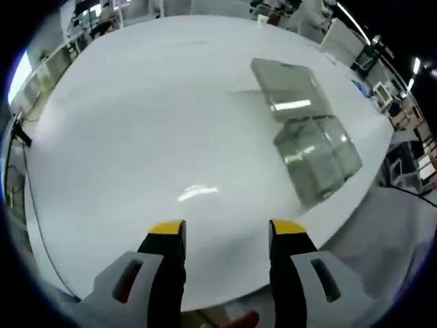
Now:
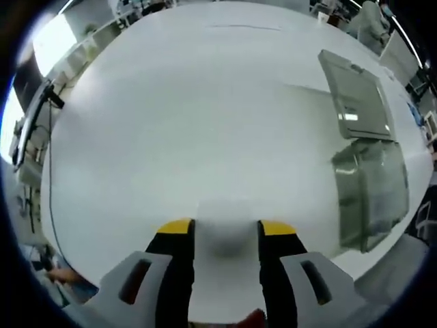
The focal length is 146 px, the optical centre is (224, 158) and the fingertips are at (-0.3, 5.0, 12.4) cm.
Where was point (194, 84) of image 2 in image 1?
[151, 106]
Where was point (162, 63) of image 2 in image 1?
[118, 90]
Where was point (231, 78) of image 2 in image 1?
[181, 97]
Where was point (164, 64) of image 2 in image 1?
[121, 91]
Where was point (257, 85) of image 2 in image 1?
[205, 99]
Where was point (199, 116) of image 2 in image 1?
[161, 134]
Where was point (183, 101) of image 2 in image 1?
[145, 123]
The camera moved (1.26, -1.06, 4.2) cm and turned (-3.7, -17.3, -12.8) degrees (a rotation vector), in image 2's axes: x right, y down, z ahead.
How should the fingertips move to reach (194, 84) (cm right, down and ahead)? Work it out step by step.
In image 1: (151, 106)
Lens distortion: too large to triangulate
Depth by eye ≈ 18.1 cm
Right of the camera ≈ -4.1 cm
Down from the camera ≈ -10.3 cm
From the fingertips = (right, down, depth) − fingertips = (-4.1, -10.3, 18.1) − (-0.3, 5.0, 12.4) = (-3.8, -15.3, 5.7) cm
Between the fingers? no
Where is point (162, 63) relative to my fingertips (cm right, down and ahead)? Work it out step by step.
In image 1: (118, 90)
Lens distortion: too large to triangulate
Depth by eye ≈ 20.6 cm
Right of the camera ≈ -11.4 cm
Down from the camera ≈ -17.3 cm
From the fingertips = (right, down, depth) − fingertips = (-11.4, -17.3, 20.6) − (-0.3, 5.0, 12.4) = (-11.1, -22.3, 8.2) cm
Between the fingers? no
